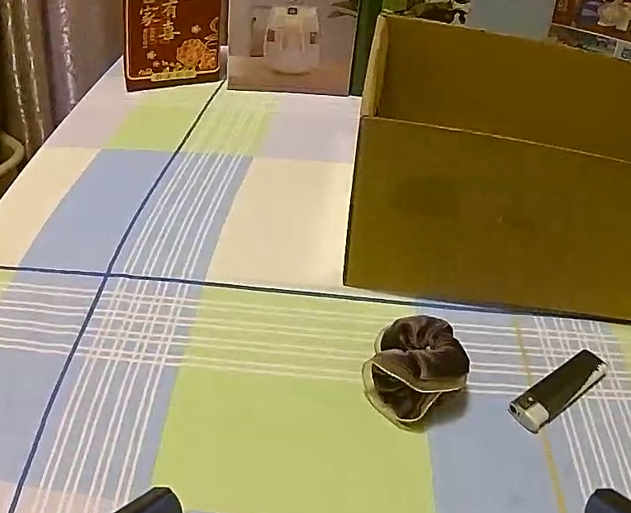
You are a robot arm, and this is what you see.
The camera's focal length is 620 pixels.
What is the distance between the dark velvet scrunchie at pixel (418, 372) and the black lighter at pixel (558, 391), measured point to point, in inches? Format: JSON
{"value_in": 3.9}
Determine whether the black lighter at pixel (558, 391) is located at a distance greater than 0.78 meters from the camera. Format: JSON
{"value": false}
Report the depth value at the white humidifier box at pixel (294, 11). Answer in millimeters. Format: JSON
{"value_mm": 608}
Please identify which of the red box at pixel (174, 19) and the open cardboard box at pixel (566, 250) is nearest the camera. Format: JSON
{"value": "open cardboard box"}
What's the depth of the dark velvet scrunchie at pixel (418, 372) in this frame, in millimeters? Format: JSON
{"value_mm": 322}
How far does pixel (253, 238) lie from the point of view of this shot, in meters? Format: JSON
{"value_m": 0.462}
